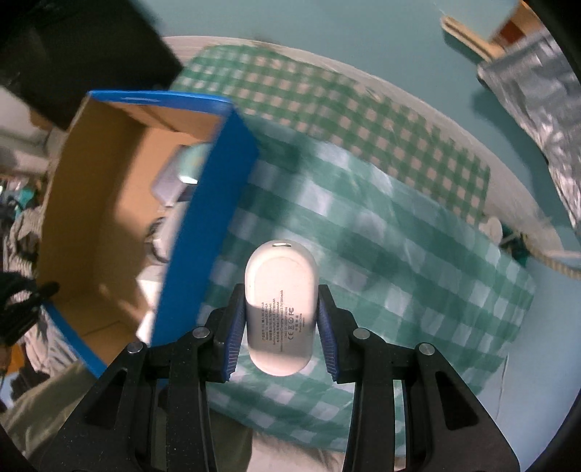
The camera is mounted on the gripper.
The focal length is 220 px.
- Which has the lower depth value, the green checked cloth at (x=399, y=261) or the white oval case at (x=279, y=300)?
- the white oval case
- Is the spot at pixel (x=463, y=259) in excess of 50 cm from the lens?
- no
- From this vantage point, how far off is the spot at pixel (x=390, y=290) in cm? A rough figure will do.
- 23 cm
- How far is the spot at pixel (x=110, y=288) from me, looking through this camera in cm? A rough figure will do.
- 27 cm
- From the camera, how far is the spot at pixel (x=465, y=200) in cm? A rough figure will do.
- 51 cm
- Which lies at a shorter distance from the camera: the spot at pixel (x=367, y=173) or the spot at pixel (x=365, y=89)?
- the spot at pixel (x=367, y=173)
